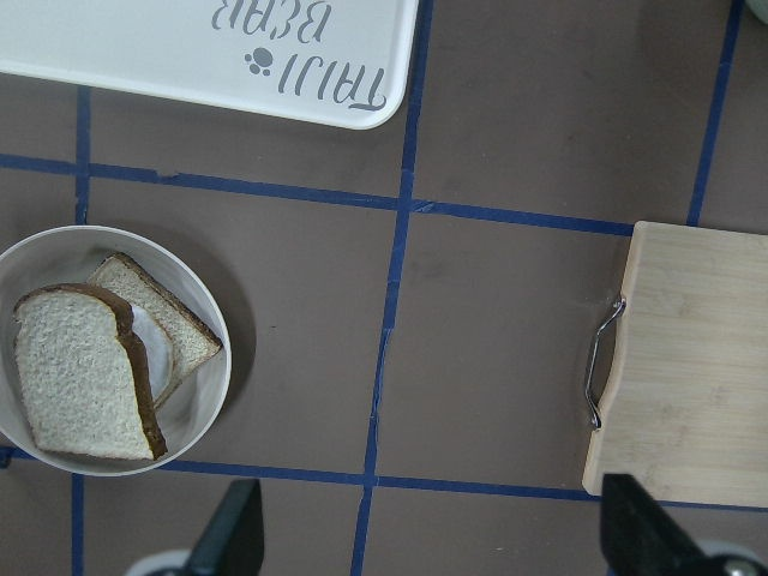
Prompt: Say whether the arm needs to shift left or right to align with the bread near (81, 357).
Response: left

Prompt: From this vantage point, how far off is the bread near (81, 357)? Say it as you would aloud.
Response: sixteen inches

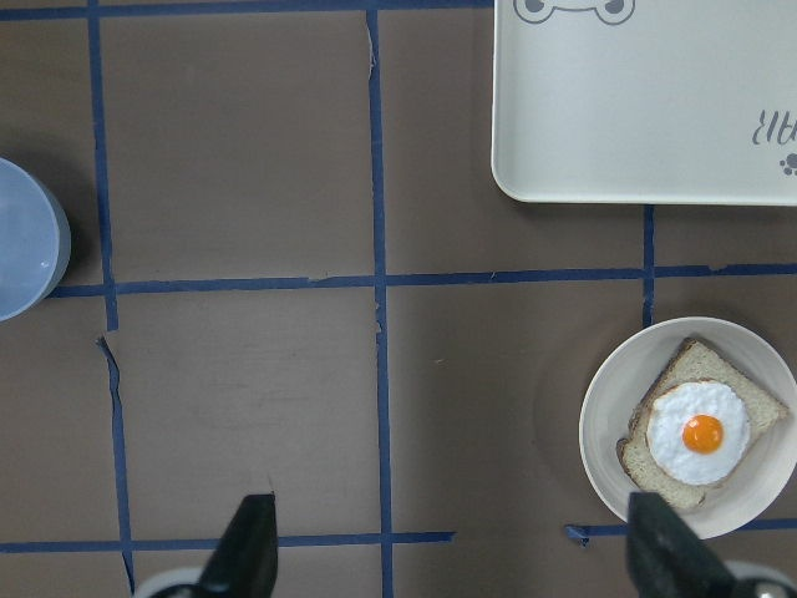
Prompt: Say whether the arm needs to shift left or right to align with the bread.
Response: right

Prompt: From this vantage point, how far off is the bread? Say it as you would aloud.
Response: twenty inches

